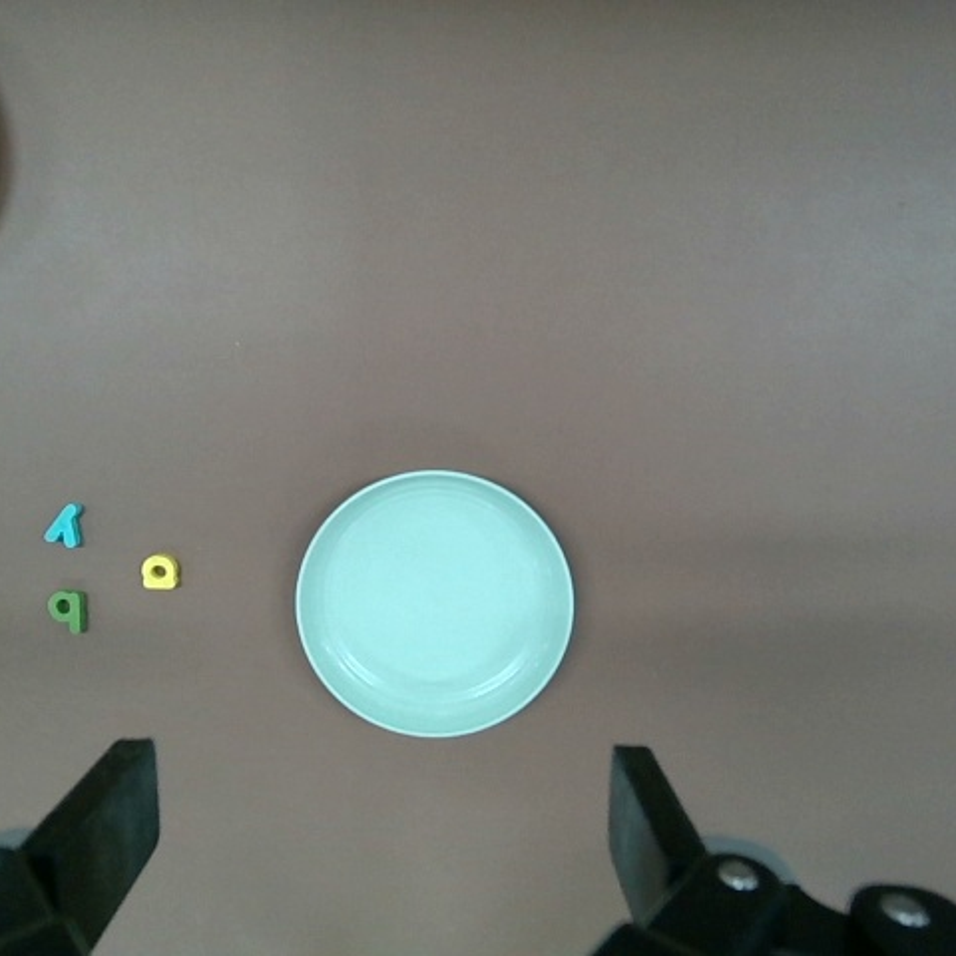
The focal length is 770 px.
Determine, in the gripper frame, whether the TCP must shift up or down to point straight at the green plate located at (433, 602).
Down

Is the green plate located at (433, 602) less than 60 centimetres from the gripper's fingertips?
Yes

